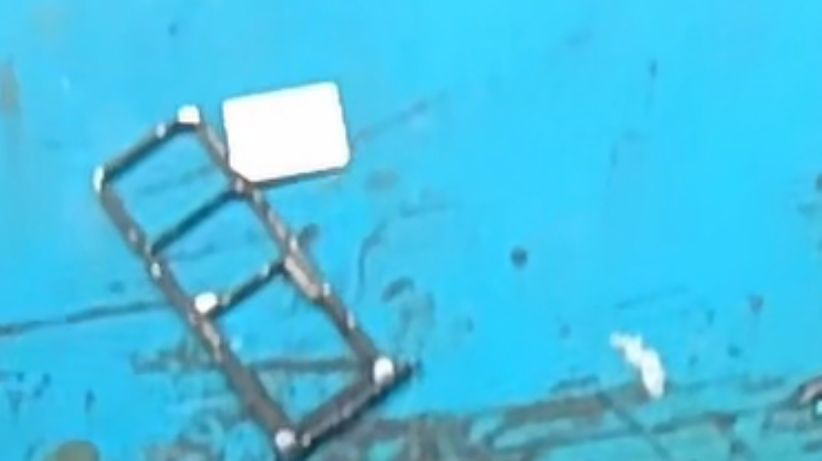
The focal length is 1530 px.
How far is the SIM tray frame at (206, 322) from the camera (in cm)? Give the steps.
Opposite edges: (146, 134), (353, 424)
Real span ~ 3.8 cm
Apparent span = sqrt((353 - 146)**2 + (424 - 134)**2) = 356 px
Distance = focal length * real span / apparent span = 1530 * 3.8 / 356 = 16.3 cm
